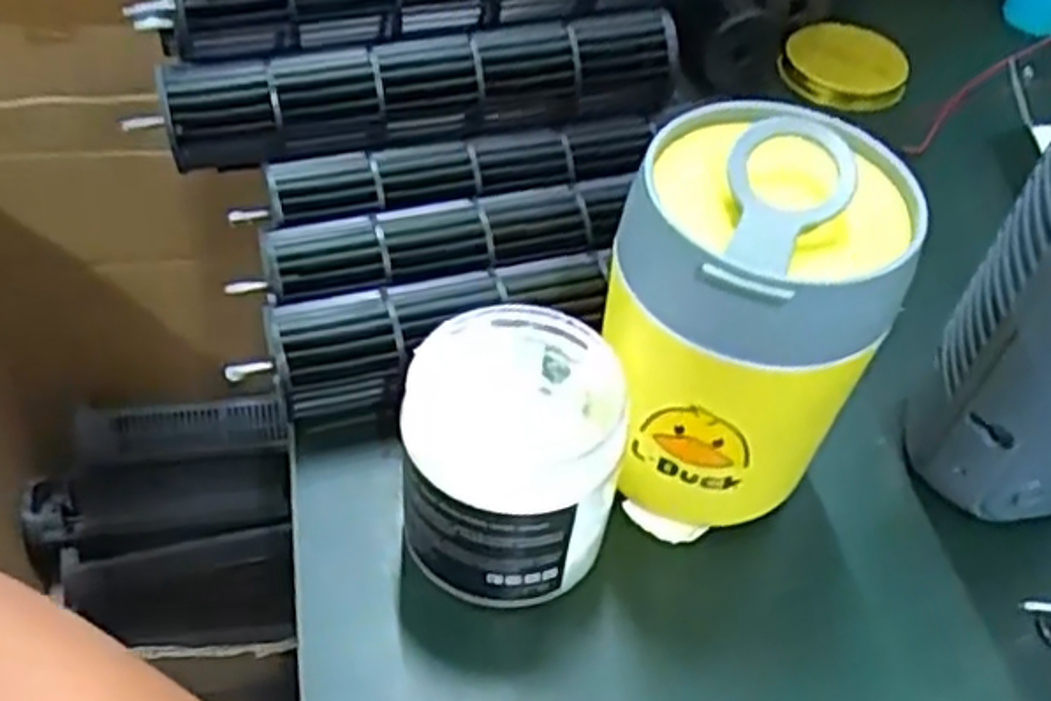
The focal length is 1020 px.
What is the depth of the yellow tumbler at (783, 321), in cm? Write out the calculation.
Endpoints: (816, 111), (660, 541)
Real size ≈ 16.1 cm
Size in pixels = √((816 - 660)² + (541 - 111)²) = 457 px
Depth = focal length × real size / size in pixels = 1020 × 16.1 / 457 = 35.9 cm
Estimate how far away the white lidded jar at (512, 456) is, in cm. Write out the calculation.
Endpoints: (512, 304), (512, 609)
Real size ≈ 10.5 cm
Size in pixels = 609 - 304 = 305 px
Depth = focal length × real size / size in pixels = 1020 × 10.5 / 305 = 35.1 cm
